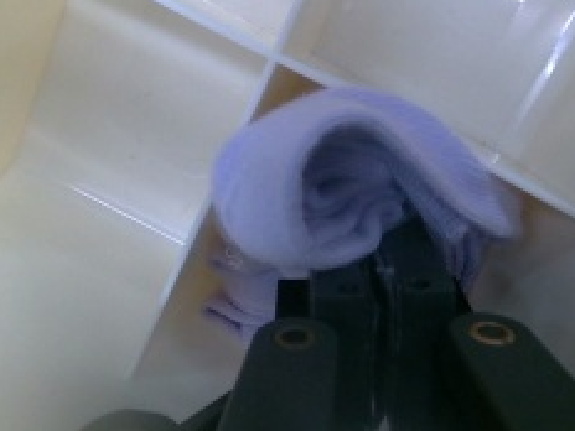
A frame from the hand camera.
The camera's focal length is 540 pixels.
### Estimate how far from the lens the cream compartment tray at x=13, y=293 is. Answer in millimetres. Don't guess: give absent if it isn't shown.
About 107 millimetres

### Determine whether the surface at x=539, y=350 is positioned at a distance of less than 40 millimetres from the camera. Write 1 for yes and 0 for no.
0

### Tell me the distance from the viewpoint to the surface at x=519, y=305. Answer in millimetres.
About 90 millimetres

